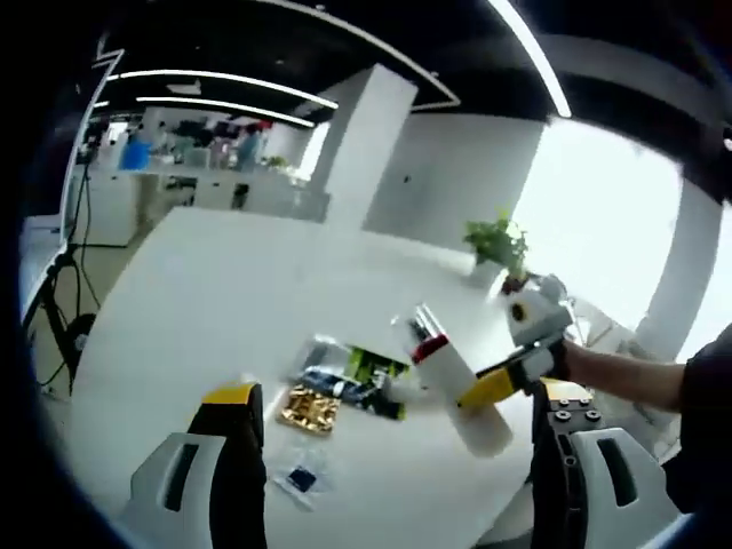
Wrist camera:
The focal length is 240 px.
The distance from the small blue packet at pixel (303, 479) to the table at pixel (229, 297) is three hundred twenty-six millimetres.
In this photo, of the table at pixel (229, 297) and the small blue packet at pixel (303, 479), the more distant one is the table.
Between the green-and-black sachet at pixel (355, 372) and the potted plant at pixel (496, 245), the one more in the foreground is the green-and-black sachet.
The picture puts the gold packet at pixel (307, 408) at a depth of two hundred forty millimetres.
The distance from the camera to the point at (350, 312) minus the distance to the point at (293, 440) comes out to two hundred seventy-eight millimetres.
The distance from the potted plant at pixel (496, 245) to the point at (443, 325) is six hundred forty-three millimetres.
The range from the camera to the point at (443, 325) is five hundred sixty-four millimetres.
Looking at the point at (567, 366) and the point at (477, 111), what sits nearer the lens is the point at (567, 366).
